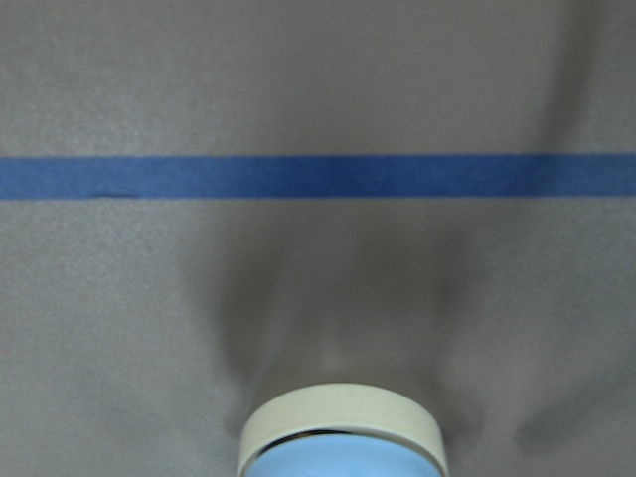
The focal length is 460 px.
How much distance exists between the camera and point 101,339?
13.2 cm

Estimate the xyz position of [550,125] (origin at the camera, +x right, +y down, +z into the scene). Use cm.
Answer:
(4.8, -2.4, 9.6)

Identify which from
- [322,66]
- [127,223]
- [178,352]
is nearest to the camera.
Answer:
[322,66]

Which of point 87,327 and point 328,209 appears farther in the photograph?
point 87,327

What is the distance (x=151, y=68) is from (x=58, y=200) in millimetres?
41

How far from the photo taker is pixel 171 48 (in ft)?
0.288

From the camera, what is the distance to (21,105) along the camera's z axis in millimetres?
95

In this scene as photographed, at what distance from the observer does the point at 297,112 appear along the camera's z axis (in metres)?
0.095

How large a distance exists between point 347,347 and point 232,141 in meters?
0.067

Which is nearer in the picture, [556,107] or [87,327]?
[556,107]

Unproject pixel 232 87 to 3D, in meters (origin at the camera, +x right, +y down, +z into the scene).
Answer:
(-0.017, -0.030, 0.092)

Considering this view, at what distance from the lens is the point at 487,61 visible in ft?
0.291

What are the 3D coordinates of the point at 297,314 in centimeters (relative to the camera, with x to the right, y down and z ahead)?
(-0.6, 2.0, 12.6)

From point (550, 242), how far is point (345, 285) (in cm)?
5.1

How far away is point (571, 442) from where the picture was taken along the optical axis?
15.7cm

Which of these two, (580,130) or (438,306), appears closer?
(580,130)

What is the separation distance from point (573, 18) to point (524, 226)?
45 millimetres

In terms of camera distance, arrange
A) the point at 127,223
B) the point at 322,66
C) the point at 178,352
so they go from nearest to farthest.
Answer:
1. the point at 322,66
2. the point at 127,223
3. the point at 178,352

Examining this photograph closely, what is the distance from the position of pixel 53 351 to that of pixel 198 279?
0.054 metres

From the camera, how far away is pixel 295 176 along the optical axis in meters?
0.103

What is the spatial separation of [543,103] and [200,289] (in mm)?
91

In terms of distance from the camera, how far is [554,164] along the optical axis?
0.330ft

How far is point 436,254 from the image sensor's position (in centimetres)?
11.4
